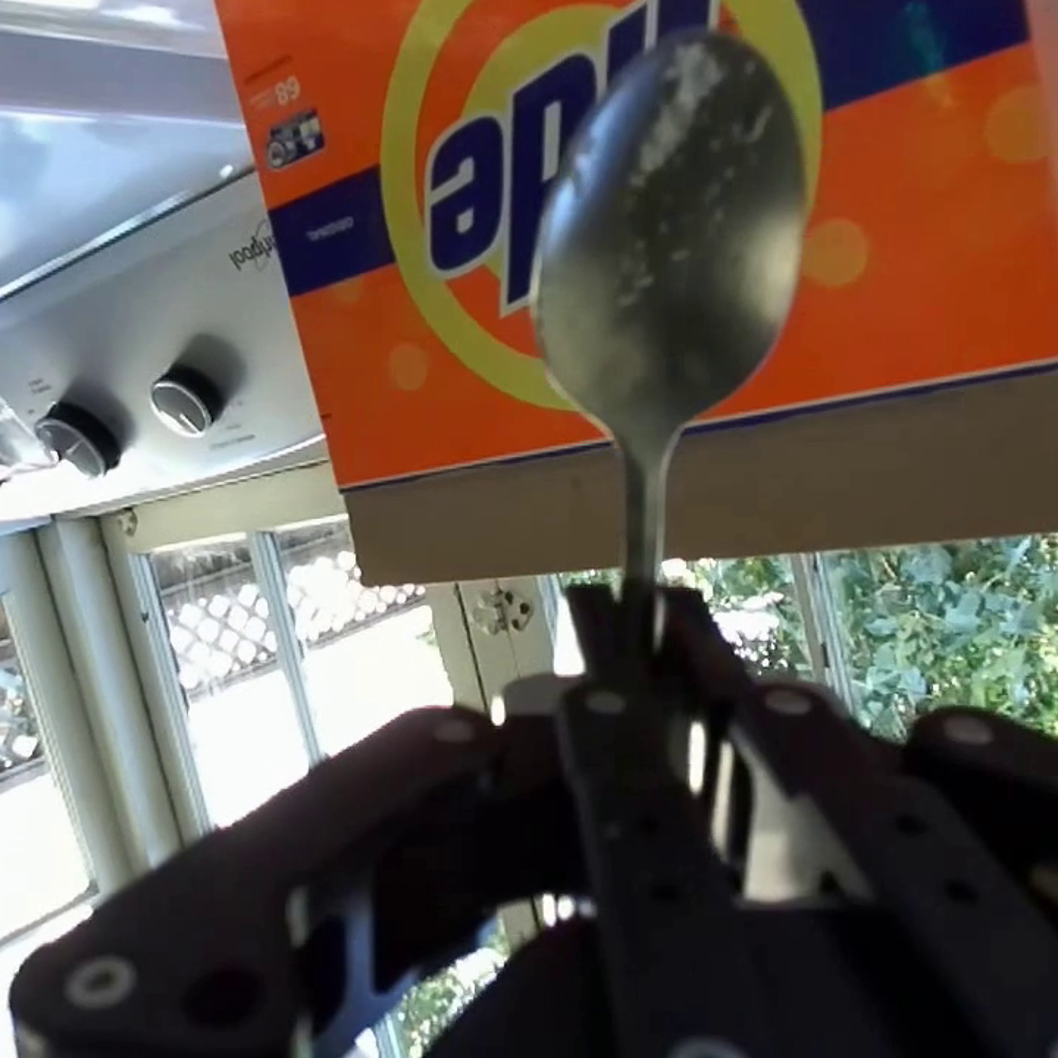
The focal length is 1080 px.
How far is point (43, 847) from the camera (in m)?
2.11
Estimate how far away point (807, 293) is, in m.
0.26
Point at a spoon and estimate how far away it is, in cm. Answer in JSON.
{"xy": [670, 237], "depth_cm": 14.1}
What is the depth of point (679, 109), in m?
0.14
